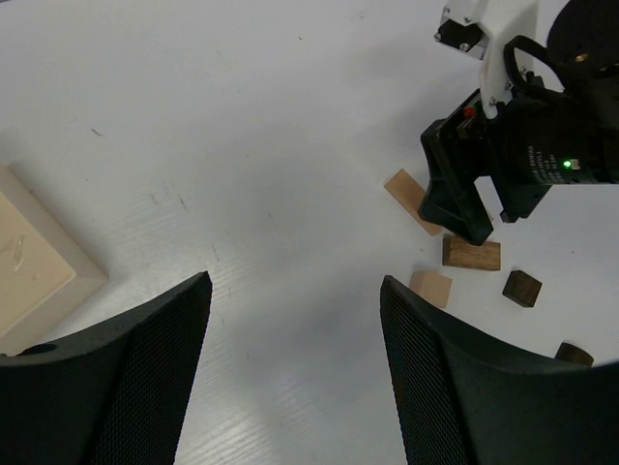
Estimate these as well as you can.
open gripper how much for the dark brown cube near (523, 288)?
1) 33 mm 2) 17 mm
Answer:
1) 33 mm
